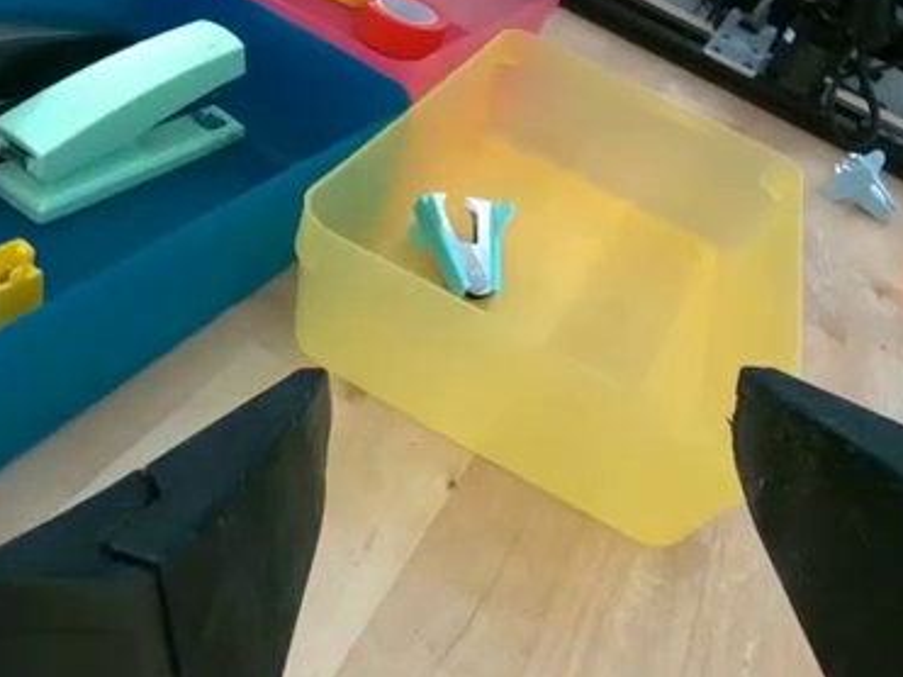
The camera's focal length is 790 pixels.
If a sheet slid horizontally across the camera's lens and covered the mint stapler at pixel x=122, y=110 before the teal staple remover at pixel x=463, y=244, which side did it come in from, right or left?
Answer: left
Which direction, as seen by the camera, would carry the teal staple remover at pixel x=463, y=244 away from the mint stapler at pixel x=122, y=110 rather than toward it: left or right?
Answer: right
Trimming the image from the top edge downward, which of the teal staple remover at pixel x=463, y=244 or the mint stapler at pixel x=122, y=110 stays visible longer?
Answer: the teal staple remover
